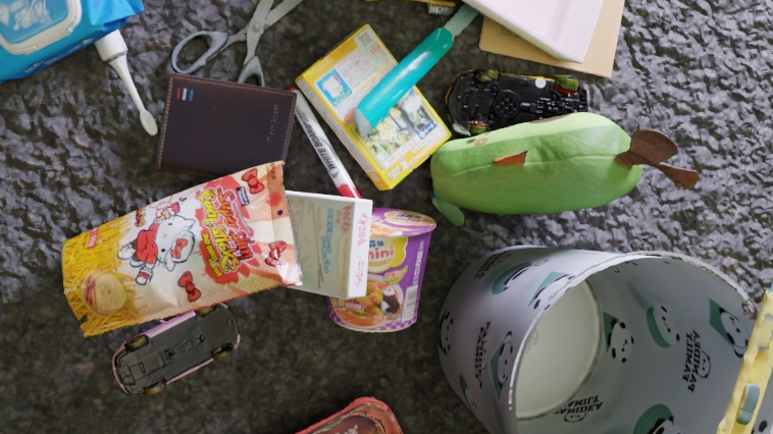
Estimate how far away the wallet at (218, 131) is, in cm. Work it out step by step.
Opposite edges: (163, 120), (289, 139)
Real span: about 11.9 cm
Apparent span = sqrt((289 - 163)^2 + (139 - 120)^2) = 127 px
Focal length: about 940 px
Depth = focal length * real span / apparent span = 940 * 11.9 / 127 = 88.1 cm
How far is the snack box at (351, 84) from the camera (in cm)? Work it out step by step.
Opposite edges: (328, 52), (420, 166)
Real span: about 14.1 cm
Apparent span = sqrt((420 - 328)^2 + (166 - 52)^2) = 146 px
Depth = focal length * real span / apparent span = 940 * 14.1 / 146 = 90.8 cm
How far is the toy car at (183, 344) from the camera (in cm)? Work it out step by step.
Opposite edges: (115, 379), (235, 318)
Real span: about 12.6 cm
Apparent span = sqrt((235 - 115)^2 + (379 - 318)^2) = 135 px
Depth = focal length * real span / apparent span = 940 * 12.6 / 135 = 87.7 cm
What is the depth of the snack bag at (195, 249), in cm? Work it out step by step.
Opposite edges: (62, 280), (291, 223)
Real span: about 20.8 cm
Apparent span = sqrt((291 - 62)^2 + (280 - 223)^2) = 236 px
Depth = focal length * real span / apparent span = 940 * 20.8 / 236 = 82.8 cm
